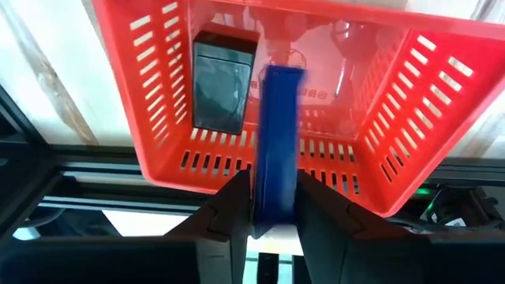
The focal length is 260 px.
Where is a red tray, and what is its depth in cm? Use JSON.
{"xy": [158, 102], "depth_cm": 14.3}
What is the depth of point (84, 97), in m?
0.196
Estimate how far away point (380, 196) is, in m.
0.161
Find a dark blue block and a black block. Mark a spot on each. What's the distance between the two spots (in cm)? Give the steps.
Dark blue block: at (278, 134), depth ≈ 8.9 cm
Black block: at (221, 87), depth ≈ 15.1 cm
Offset in the image plane ≈ 4.0 cm
Depth offset = 15.1 − 8.9 = 6.2 cm
Total distance = √(offset in the image plane² + depth offset²) = √(4.0² + 6.2²) = 7.4 cm
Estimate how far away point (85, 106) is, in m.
0.202
